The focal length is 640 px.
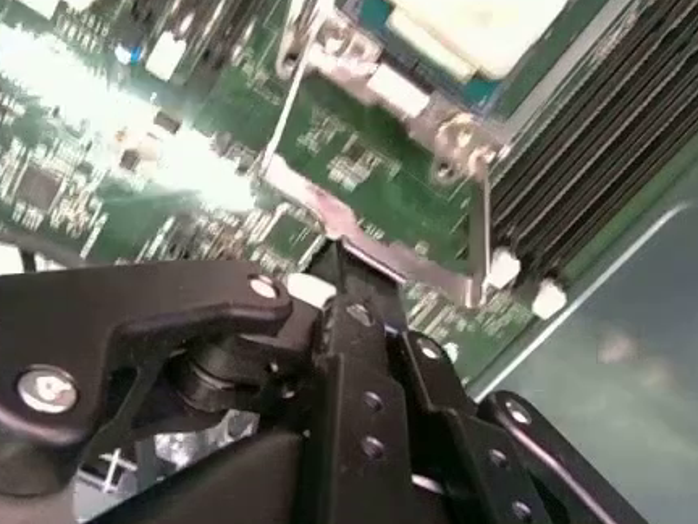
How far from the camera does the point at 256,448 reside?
0.081m

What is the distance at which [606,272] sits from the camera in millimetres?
215

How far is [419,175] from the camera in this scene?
20.1 centimetres

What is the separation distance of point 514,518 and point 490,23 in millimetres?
134

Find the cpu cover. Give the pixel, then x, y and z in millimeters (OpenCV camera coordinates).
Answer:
(385,144), at (11, -35, 195)

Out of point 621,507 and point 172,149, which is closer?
point 621,507

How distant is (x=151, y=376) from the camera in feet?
0.311

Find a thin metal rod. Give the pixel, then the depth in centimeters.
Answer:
[479, 223], 20.4 centimeters

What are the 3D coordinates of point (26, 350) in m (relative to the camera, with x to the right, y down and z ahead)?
(-0.037, 0.010, 0.071)

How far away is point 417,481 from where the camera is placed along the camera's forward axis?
9.3cm

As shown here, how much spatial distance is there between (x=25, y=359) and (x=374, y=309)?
8.1 cm

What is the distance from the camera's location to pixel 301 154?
7.66 inches

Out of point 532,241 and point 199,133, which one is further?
point 532,241

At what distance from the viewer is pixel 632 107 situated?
195mm

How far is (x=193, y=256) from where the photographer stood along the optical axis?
8.14 inches

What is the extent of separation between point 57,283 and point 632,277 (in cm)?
17.7

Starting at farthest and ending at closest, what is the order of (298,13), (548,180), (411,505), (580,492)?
(548,180)
(298,13)
(580,492)
(411,505)

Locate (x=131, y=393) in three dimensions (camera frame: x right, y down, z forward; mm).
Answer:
(-32, 19, 91)
